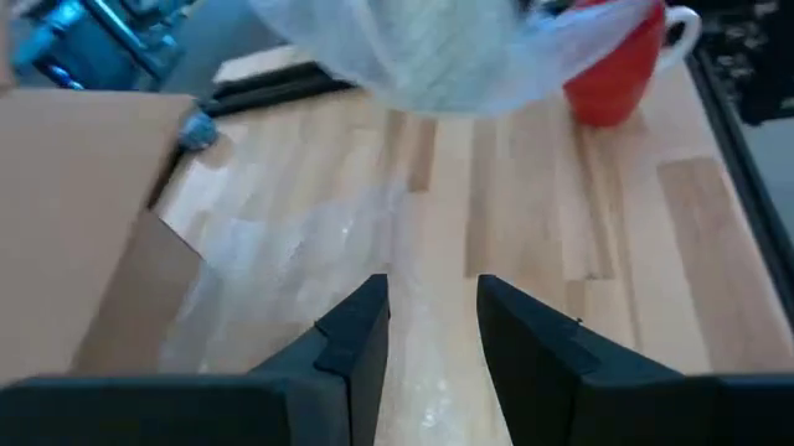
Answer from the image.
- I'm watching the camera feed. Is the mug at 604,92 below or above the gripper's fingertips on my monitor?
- Above.
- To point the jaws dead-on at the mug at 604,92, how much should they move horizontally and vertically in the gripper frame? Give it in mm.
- Right: 180 mm and up: 47 mm.
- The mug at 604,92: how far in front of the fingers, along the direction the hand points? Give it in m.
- Approx. 0.296 m.
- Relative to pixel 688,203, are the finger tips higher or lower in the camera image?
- Lower.
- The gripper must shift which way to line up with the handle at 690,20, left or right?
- Right.
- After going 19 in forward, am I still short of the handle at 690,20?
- No.
